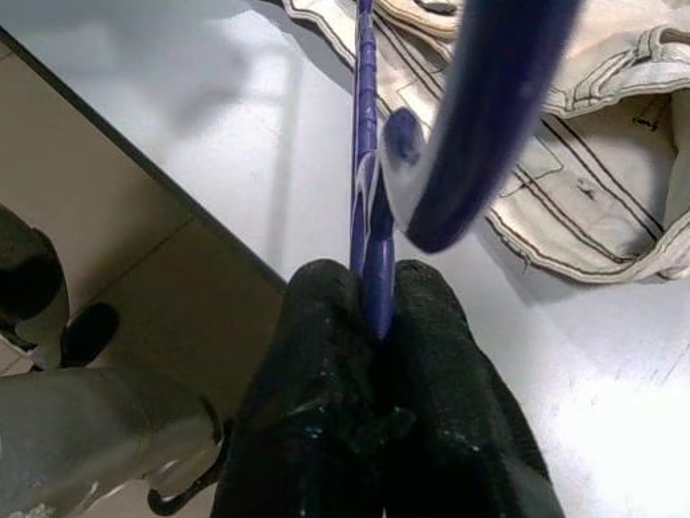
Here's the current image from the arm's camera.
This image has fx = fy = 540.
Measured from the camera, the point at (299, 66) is 0.264 metres away.
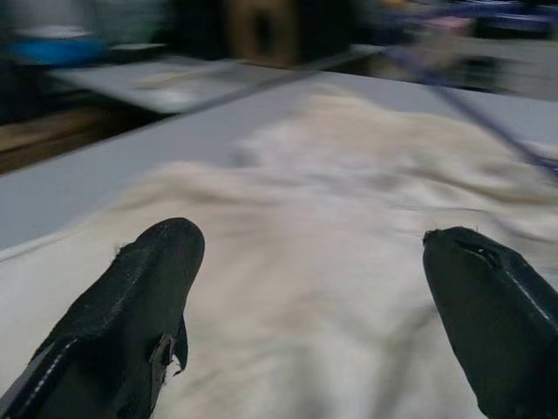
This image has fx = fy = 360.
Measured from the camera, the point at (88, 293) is 0.065 metres away.
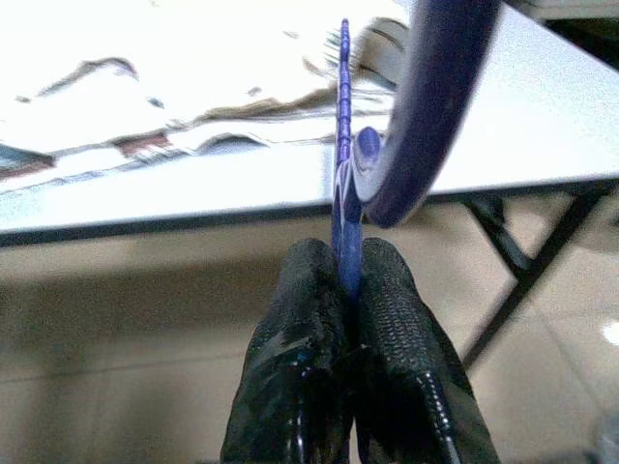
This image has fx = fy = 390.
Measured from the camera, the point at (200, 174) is 0.268 metres away.
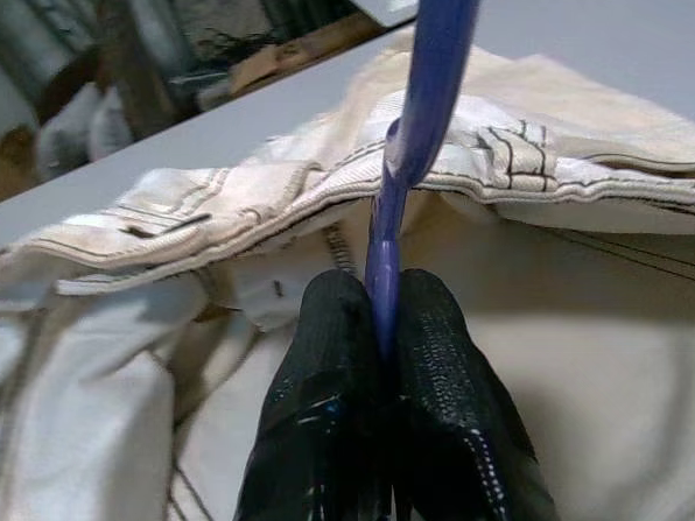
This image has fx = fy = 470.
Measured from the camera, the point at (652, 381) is 0.153 metres away.
